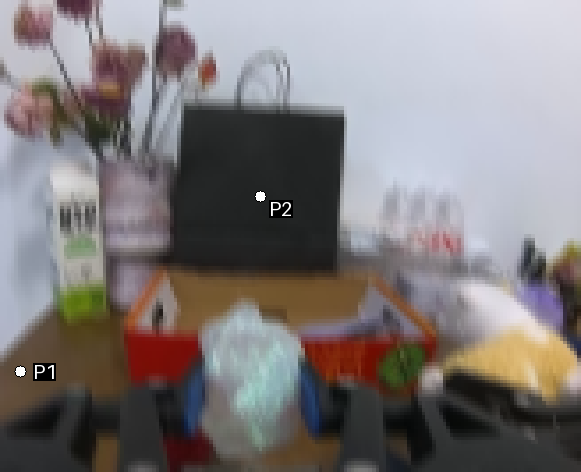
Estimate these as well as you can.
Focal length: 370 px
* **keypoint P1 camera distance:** 32.5 cm
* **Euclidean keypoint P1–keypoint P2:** 41.6 cm
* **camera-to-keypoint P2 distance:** 56.8 cm
